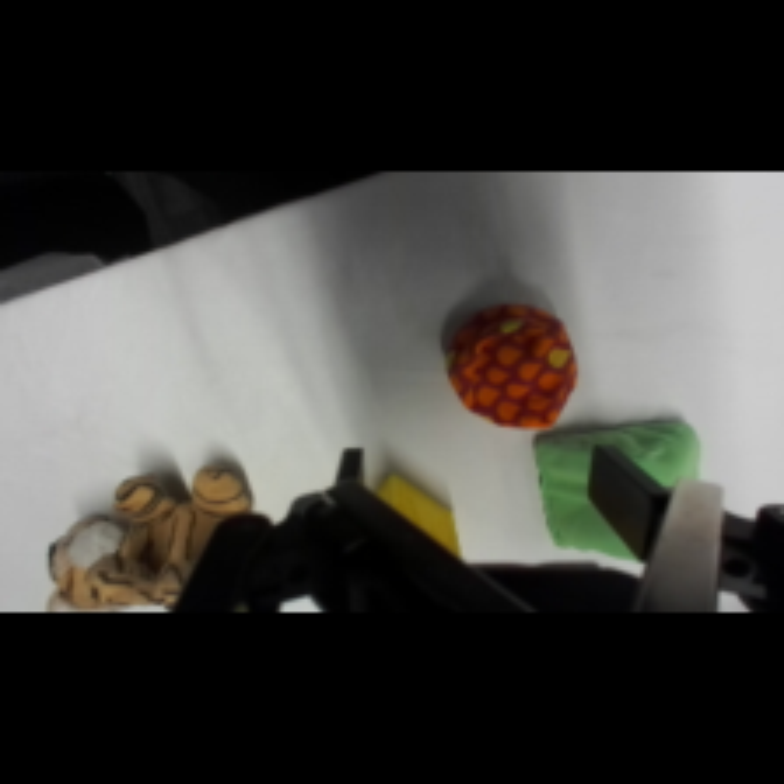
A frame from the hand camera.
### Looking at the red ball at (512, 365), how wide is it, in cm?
6.9 centimetres

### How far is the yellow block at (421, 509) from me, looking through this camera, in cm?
28.3 centimetres

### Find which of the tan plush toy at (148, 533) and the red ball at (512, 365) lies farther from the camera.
The tan plush toy

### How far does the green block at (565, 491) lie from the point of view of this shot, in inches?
10.9 inches

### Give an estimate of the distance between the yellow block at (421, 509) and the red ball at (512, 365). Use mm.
115 millimetres

